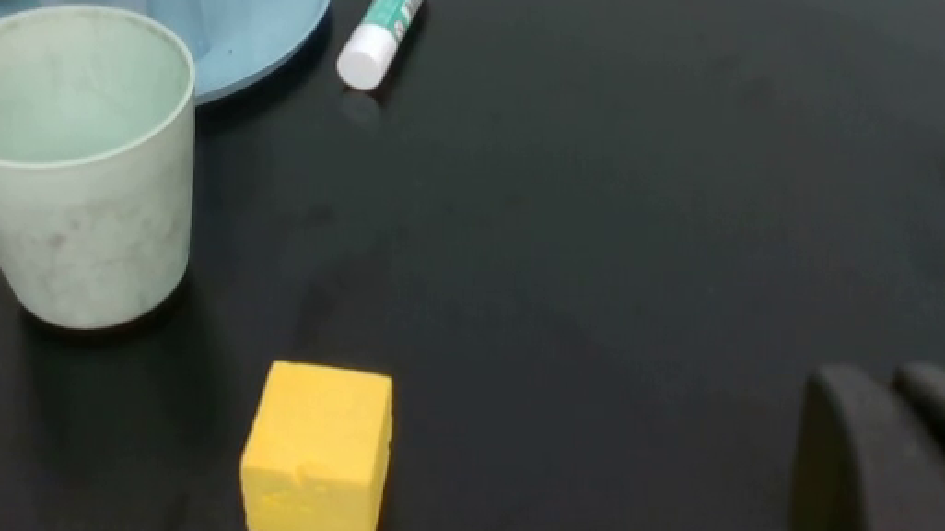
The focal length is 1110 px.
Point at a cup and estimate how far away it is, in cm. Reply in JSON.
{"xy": [59, 115], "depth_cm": 35.3}
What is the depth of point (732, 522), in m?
0.312
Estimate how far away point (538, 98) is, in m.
0.448
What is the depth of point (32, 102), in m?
0.347
